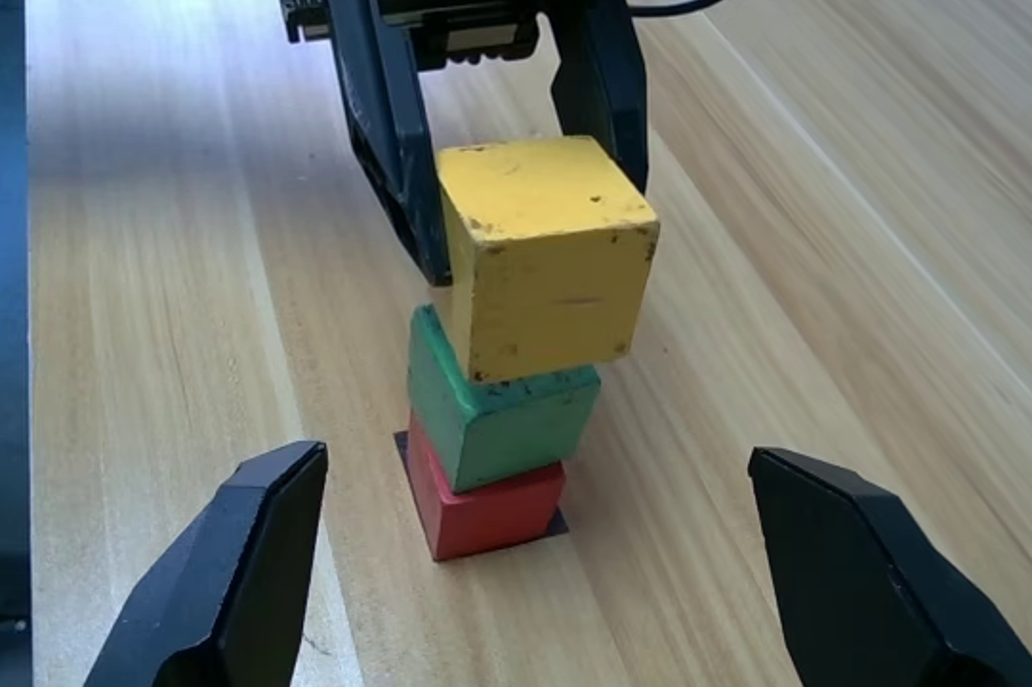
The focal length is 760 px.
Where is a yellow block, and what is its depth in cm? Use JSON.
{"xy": [548, 256], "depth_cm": 15.2}
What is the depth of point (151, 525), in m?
0.247
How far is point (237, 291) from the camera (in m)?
0.310
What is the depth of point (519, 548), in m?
0.259
